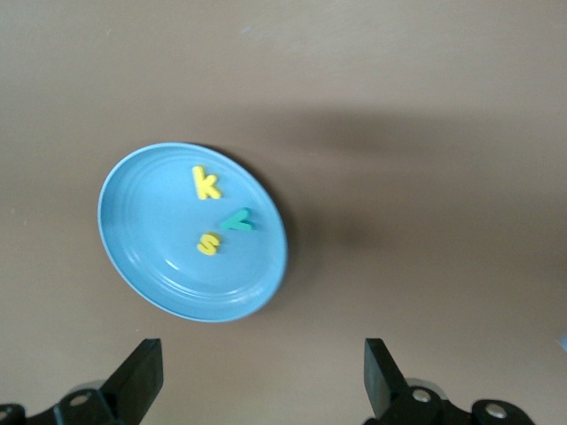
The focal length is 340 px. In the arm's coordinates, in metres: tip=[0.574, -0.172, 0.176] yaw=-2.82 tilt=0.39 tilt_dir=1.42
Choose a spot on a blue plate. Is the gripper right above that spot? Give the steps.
Blue plate: at (205, 258)
Spot straight below the gripper: (310, 200)
Error right in the image ≈ -0.111 m
Error up in the image ≈ -0.070 m
Image right, in the arm's axes = (cos(yaw), sin(yaw)) = (cos(-2.82), sin(-2.82)) = (-0.949, -0.316)
Image up, in the arm's axes = (-sin(yaw), cos(yaw)) = (0.316, -0.949)
Move = error right × image right + error up × image up = -0.111 × (-0.949, -0.316) + (-0.070) × (0.316, -0.949) = (0.083, 0.102) m
New position = tip + move = (0.574, -0.172) + (0.083, 0.102) = (0.657, -0.070) m
Distance to move = √(0.083² + 0.102²) = 0.132 m
Lined up (within 0.02 m)? 0.132 ≥ 0.02, so no
